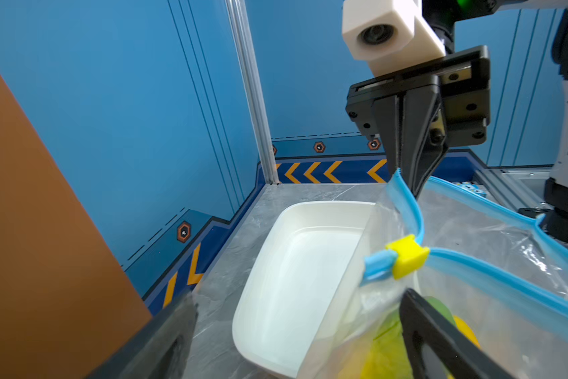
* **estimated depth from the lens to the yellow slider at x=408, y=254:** 3.9 inches.
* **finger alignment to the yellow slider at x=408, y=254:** 1.9 inches right, 0.5 inches up.
